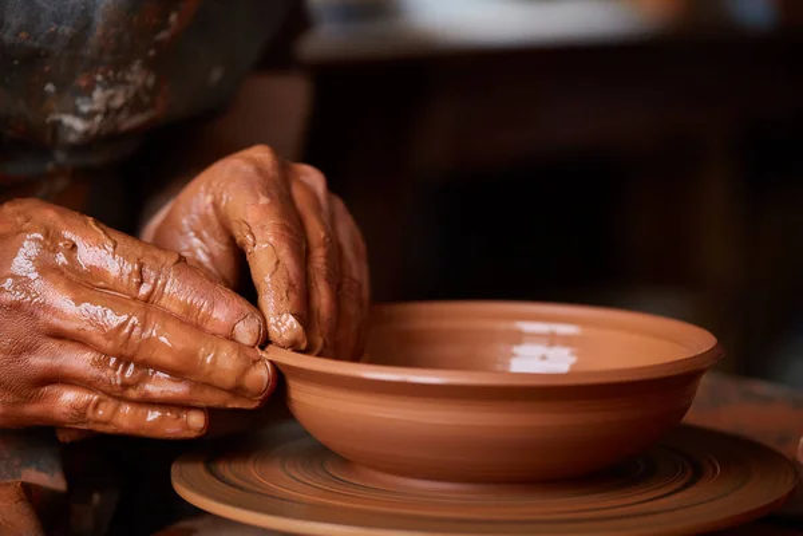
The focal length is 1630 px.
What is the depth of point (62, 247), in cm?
87.3
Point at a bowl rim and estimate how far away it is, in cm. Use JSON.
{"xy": [510, 377], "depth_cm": 80.1}
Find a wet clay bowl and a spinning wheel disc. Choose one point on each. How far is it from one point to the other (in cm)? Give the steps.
Wet clay bowl: at (498, 390), depth ≈ 80.4 cm
Spinning wheel disc: at (451, 509), depth ≈ 81.6 cm
Offset in the image plane ≈ 6.5 cm
Depth offset = 81.6 − 80.4 = 1.2 cm
Distance = √(offset in the image plane² + depth offset²) = √(6.5² + 1.2²) = 6.6 cm
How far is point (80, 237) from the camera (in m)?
0.873
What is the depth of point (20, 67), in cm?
96.6
